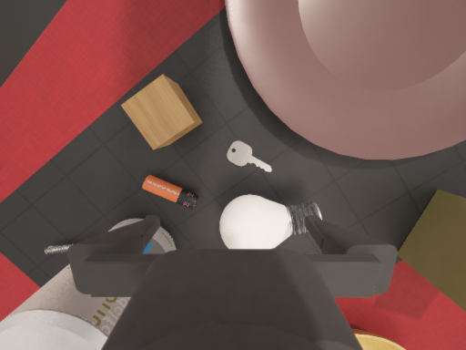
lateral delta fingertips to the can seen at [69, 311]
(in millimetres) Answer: 84 millimetres to the left
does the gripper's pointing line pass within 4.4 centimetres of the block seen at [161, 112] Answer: no
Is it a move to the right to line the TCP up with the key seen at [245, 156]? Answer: yes
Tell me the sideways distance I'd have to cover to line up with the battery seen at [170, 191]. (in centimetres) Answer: 5.7 centimetres to the left
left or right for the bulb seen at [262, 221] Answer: right
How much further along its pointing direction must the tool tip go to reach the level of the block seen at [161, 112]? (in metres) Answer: about 0.029 metres
